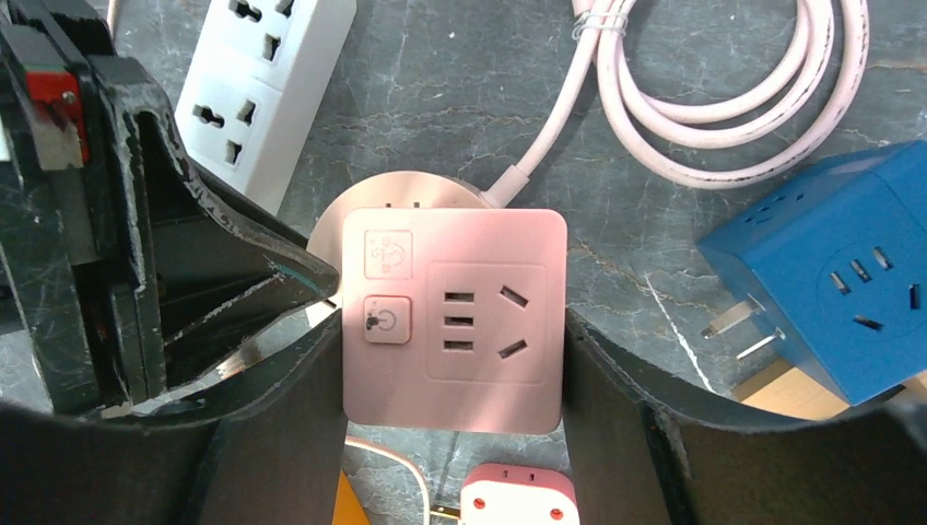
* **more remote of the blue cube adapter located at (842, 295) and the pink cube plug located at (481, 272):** The blue cube adapter.
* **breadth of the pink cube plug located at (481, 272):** 2.3 inches.
